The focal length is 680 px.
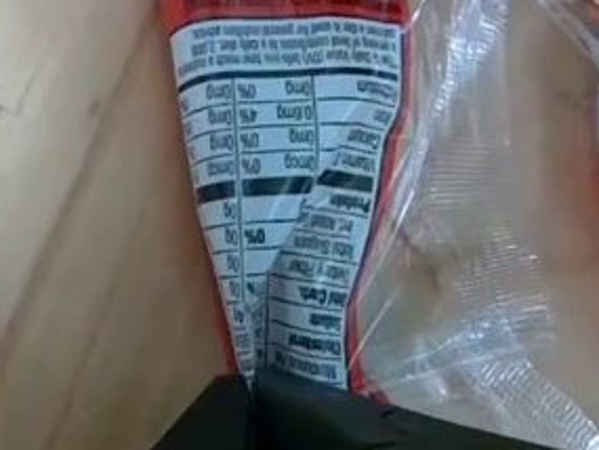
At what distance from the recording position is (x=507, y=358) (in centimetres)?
13.7

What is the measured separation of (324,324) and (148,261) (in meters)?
0.030

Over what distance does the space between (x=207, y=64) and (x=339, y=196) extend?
0.094 feet

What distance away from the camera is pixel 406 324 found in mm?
126

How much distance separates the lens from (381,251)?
0.127 metres

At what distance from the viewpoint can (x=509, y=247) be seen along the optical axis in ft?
0.472

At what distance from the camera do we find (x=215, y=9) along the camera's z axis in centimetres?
10.7

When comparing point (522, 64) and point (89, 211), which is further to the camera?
point (522, 64)

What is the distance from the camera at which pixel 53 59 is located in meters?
0.107

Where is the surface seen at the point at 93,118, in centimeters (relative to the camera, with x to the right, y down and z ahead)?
(-3.4, -1.7, 10.8)

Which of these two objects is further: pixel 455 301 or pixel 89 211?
pixel 455 301

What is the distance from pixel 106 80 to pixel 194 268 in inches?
1.35

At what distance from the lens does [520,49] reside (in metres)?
0.153

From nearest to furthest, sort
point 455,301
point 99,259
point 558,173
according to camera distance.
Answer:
point 99,259 → point 455,301 → point 558,173

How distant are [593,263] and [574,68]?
0.138 ft

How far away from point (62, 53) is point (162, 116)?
0.063ft

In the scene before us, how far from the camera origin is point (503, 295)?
0.460ft

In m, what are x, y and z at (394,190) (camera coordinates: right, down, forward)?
(0.017, -0.006, 0.131)

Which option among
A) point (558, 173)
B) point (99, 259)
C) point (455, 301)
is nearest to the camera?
point (99, 259)

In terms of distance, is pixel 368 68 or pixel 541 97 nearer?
pixel 368 68

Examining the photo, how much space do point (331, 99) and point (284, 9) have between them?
0.016 m

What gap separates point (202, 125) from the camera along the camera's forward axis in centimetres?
10.4

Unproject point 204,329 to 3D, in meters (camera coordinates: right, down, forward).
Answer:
(-0.016, 0.017, 0.113)
